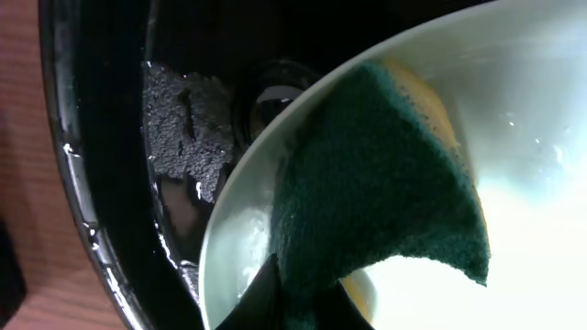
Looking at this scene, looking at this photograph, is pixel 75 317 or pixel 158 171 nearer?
pixel 158 171

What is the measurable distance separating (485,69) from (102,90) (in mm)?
116

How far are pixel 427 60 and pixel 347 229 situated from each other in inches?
2.20

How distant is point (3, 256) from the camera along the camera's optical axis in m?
0.126

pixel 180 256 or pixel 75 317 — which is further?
pixel 75 317

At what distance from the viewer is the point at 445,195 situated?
73 mm

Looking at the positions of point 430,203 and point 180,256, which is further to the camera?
point 180,256

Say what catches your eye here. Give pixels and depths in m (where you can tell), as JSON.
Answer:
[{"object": "plate", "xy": [532, 239]}, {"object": "sponge", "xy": [367, 184], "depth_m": 0.074}]

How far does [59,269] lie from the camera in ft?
0.429

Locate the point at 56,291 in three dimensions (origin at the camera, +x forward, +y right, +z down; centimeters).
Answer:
(13.7, -11.1, 5.8)

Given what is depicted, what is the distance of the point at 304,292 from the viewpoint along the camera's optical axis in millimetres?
71

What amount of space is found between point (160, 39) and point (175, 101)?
0.018 m

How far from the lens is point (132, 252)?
0.106m

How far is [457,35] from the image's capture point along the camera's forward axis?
0.274 ft

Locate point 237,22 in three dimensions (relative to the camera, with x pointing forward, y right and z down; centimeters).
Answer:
(8.3, -1.6, -4.0)

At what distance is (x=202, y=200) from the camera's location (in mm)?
102

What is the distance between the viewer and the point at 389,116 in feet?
0.250

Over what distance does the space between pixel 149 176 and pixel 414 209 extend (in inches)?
3.31
